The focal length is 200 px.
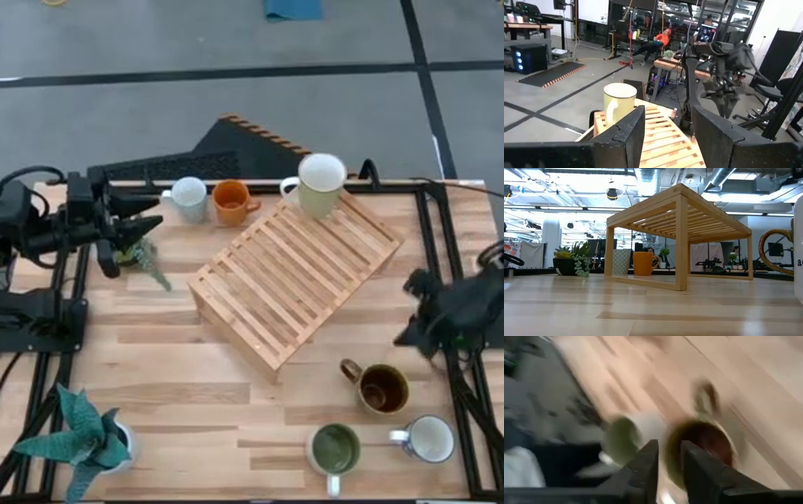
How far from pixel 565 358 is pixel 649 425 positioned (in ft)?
1.369

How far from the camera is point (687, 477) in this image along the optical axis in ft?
0.303

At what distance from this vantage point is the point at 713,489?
6.4 cm

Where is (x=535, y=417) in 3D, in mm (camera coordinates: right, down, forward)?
(-1559, -28, 2592)

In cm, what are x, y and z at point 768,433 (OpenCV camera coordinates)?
(16.9, 1.9, 29.4)

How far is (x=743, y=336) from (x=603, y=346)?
1.118ft

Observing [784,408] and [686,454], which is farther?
[784,408]

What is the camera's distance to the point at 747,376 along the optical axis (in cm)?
30.3

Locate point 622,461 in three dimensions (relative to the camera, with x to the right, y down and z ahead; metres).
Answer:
(-0.057, 0.075, 0.364)

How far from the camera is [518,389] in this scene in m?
2.451

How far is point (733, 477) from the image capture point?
6.5cm

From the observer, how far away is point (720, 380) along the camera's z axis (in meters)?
0.327

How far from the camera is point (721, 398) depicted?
1.078 ft

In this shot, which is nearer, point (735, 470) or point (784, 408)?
point (735, 470)

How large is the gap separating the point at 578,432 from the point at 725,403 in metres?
1.925

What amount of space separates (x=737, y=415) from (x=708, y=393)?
0.059 meters

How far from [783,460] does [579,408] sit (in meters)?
0.437

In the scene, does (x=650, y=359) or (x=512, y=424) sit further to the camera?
(x=512, y=424)

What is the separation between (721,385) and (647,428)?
5.55 inches

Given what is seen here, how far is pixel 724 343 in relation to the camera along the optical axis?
0.318m

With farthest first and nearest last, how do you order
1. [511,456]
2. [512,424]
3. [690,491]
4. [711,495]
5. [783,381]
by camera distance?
[512,424], [511,456], [783,381], [690,491], [711,495]

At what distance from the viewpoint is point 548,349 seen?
0.664 m

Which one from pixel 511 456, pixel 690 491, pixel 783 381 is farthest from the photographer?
pixel 511 456
